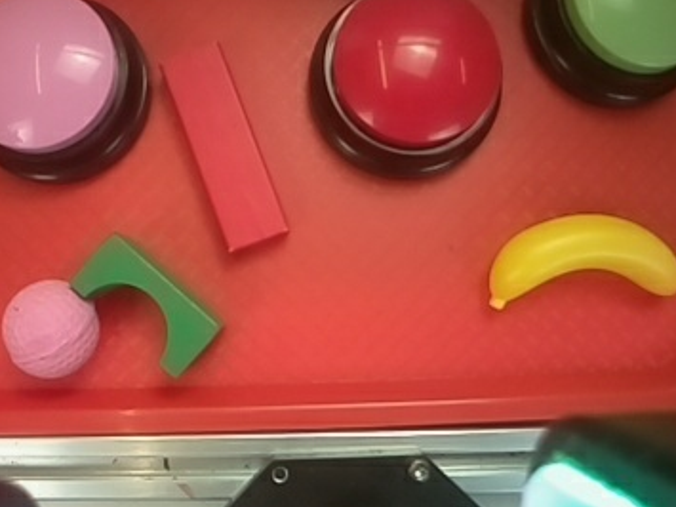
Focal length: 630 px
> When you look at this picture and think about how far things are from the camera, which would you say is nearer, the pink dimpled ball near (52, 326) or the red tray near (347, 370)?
the pink dimpled ball
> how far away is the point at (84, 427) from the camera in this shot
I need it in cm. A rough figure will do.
26 cm
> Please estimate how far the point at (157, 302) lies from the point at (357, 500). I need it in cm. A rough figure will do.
12 cm
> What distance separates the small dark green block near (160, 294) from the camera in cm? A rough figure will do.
25 cm
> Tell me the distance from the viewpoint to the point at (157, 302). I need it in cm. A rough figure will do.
25 cm
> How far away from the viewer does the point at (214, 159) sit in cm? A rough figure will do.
27 cm
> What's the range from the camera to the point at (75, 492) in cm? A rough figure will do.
26 cm
